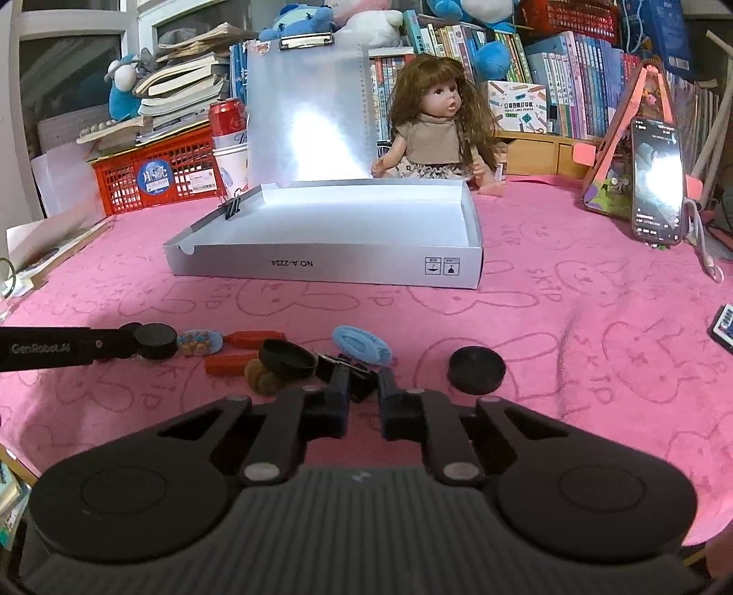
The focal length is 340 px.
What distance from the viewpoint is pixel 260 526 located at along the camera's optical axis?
42 mm

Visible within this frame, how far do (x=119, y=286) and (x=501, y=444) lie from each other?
0.393m

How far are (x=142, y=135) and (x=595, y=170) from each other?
82.9cm

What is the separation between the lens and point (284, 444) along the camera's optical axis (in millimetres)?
66

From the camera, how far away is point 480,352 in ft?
0.636

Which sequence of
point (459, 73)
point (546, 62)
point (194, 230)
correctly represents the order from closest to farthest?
point (194, 230)
point (459, 73)
point (546, 62)

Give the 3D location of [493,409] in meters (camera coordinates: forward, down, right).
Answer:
(0.080, 0.031, 0.034)

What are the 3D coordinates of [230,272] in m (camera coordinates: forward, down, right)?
(0.301, -0.018, -0.123)

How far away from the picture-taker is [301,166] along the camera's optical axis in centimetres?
55.0

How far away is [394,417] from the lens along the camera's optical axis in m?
0.089

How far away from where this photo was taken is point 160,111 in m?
0.526

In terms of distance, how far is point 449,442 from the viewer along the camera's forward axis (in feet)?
0.218

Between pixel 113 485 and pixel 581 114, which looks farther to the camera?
pixel 581 114

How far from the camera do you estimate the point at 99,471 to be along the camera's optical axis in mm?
45

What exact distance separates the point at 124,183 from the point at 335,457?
0.790 metres

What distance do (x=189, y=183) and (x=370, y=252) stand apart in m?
0.542

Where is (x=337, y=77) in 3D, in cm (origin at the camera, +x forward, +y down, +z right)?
(52.0, -38.0, -4.3)

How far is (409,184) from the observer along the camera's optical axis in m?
0.448

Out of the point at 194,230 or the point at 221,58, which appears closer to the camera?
the point at 194,230

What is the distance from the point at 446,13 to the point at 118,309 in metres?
0.705

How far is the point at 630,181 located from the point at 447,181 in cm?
28.0

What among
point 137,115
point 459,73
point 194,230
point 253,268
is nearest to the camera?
point 253,268

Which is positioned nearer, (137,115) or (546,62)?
(546,62)
